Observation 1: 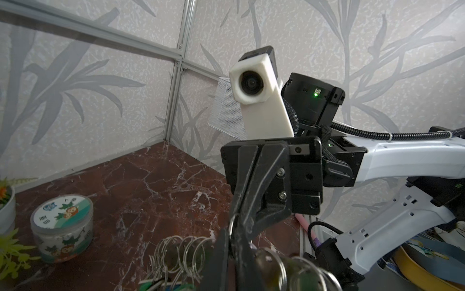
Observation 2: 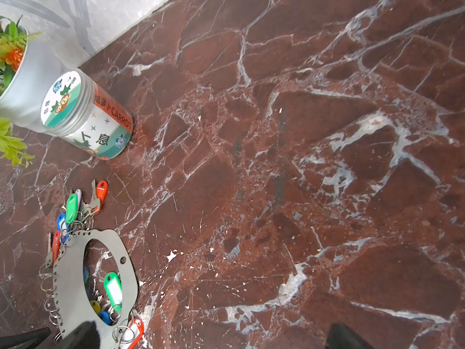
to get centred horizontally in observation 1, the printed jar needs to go right.
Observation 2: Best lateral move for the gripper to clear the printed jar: right.
